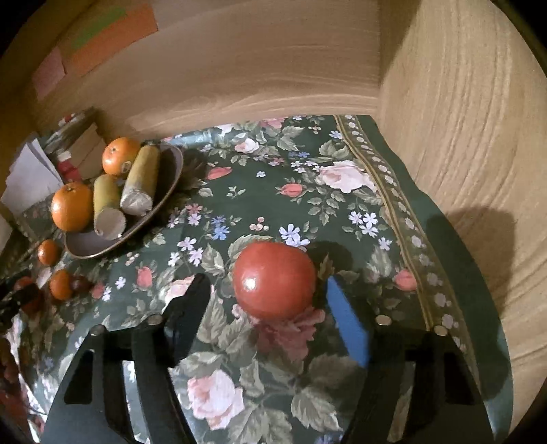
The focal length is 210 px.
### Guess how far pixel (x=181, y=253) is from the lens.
approximately 16.3 cm

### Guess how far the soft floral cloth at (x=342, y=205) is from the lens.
approximately 17.1 cm

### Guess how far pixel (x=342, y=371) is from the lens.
approximately 8.8 cm

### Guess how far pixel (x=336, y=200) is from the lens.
approximately 17.5 cm

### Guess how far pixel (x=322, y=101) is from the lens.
approximately 26.9 cm

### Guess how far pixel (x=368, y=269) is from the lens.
approximately 13.3 cm

